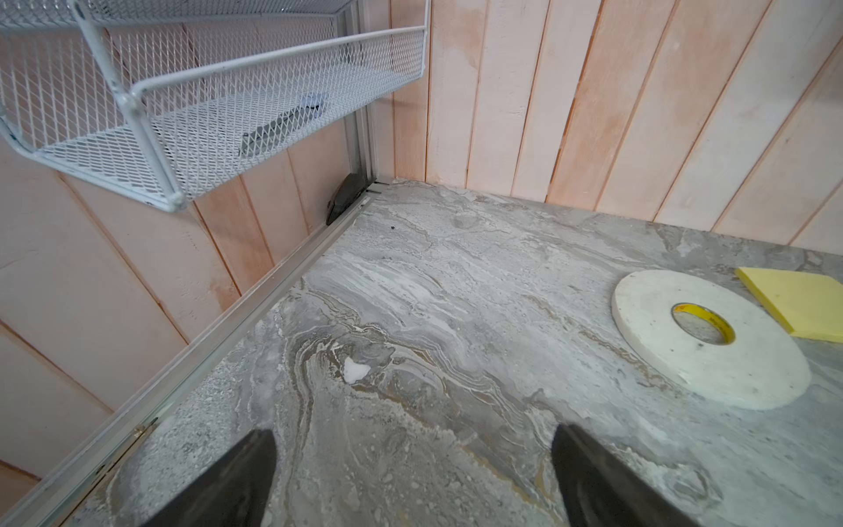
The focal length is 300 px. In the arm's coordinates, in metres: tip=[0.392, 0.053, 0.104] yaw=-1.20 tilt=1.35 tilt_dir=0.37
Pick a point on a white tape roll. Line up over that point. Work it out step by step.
White tape roll: pixel (753, 374)
Where the gripper would land: (414, 520)
Offset right in the image ≈ 0.240 m
Offset up in the image ≈ 0.075 m
Image right, in the arm's axes = (cos(yaw), sin(yaw)) = (cos(-1.20), sin(-1.20)) = (0.362, -0.932)
Image up, in the arm's axes = (-sin(yaw), cos(yaw)) = (0.932, 0.362)
Move = offset right × image right + offset up × image up = 0.240 × (0.362, -0.932) + 0.075 × (0.932, 0.362) = (0.157, -0.197) m
New position = tip + move = (0.392, 0.053) + (0.157, -0.197) = (0.549, -0.144) m
Length of the move = √(0.157² + (-0.197)²) = 0.252 m
Lined up before the move (within 0.02 m)? 0.252 ≥ 0.02, so no
